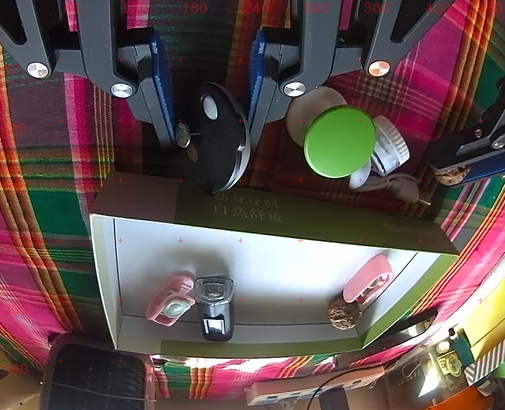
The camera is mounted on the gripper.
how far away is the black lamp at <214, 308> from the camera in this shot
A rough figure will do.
~18 cm

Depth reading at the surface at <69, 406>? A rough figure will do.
~16 cm

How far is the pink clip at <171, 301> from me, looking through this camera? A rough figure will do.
~17 cm

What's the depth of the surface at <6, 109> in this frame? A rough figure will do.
~10 cm

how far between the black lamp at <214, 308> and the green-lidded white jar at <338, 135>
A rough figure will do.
~14 cm

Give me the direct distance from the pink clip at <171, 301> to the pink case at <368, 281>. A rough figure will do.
~15 cm

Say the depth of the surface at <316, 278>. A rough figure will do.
~21 cm

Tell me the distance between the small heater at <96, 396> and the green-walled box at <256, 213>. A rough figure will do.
~23 cm

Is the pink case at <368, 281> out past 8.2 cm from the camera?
yes

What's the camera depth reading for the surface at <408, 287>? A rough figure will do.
~21 cm

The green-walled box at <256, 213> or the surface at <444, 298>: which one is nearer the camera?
the green-walled box at <256, 213>

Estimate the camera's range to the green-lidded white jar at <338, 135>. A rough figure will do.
~11 cm

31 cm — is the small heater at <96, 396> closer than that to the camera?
yes

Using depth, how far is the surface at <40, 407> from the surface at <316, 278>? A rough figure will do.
~28 cm

